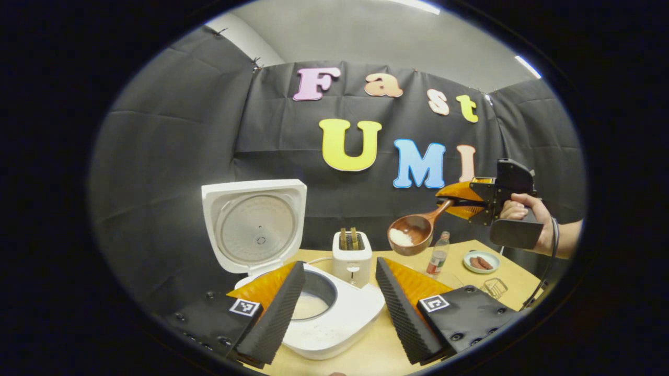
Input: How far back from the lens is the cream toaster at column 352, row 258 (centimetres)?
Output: Around 50 centimeters.
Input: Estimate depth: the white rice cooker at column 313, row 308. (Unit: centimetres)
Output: Around 37 centimeters.
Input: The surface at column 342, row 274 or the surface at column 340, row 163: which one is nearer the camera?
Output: The surface at column 342, row 274.
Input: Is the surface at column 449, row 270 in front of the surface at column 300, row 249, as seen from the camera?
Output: Yes.
